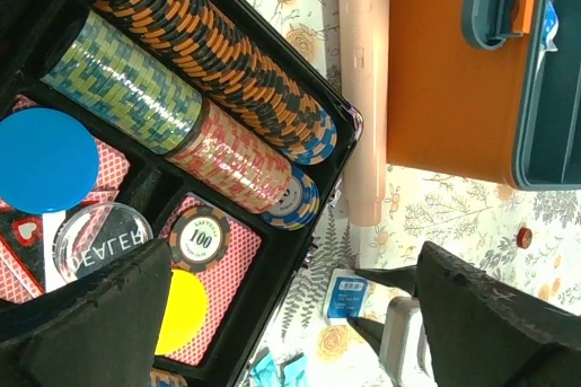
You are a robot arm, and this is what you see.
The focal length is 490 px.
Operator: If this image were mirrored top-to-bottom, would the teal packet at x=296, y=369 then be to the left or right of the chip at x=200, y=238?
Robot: right
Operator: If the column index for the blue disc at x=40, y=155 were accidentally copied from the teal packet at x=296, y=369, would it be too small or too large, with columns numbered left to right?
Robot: too large
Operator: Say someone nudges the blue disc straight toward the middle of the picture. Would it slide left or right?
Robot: right
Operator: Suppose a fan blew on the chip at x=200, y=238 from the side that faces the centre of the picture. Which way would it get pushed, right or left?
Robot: left
